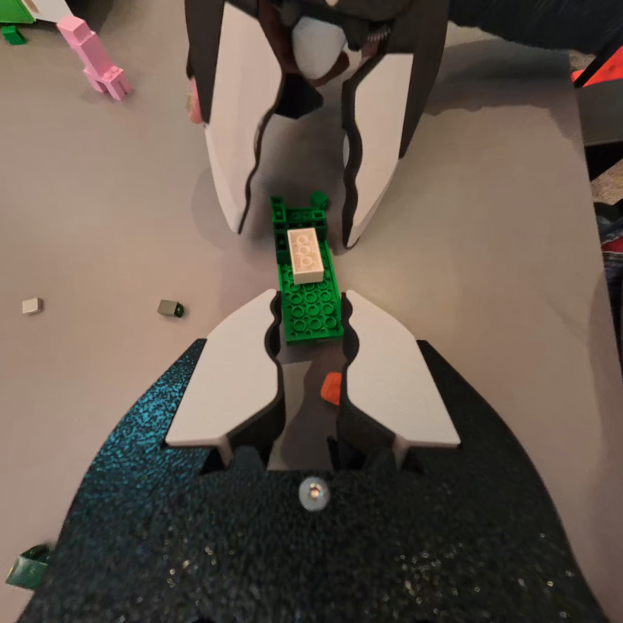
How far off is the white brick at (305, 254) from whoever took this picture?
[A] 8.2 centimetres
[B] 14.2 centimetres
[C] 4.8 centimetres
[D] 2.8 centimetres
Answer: [B]
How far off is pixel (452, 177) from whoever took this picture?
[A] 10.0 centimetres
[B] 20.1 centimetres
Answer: [B]
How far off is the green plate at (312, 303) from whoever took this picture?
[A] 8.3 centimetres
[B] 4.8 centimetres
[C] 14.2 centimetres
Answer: [C]
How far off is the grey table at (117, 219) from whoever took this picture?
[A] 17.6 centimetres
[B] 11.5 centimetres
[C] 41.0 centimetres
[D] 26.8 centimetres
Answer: [A]
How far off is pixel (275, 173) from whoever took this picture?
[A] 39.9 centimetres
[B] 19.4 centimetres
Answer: [B]
